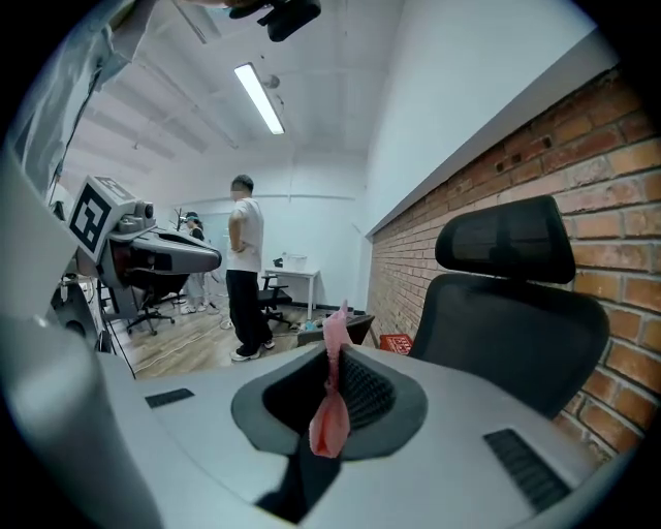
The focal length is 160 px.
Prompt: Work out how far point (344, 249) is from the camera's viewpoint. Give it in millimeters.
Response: Roughly 3084 mm from the viewpoint.

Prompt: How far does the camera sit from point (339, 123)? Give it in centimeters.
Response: It's roughly 241.3 cm from the lens.

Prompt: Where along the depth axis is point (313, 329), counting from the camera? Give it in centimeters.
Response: The camera is 205.5 cm from point (313, 329).

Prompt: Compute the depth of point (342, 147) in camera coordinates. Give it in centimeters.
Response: Somewhere near 298.7 cm.

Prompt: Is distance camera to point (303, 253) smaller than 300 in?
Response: yes

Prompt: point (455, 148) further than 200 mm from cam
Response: yes

